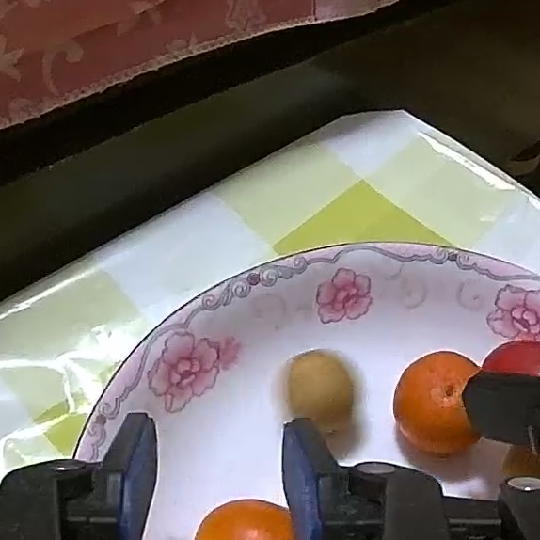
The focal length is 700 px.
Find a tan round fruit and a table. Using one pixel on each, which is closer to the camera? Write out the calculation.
Tan round fruit: at (320, 388), depth ≈ 21.0 cm
Table: at (402, 200), depth ≈ 28.7 cm
Depths: 21.0 < 28.7
Answer: tan round fruit
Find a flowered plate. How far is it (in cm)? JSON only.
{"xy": [204, 321], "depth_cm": 21.6}
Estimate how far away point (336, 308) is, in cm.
22.9
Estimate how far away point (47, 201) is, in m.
0.249
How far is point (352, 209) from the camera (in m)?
0.284
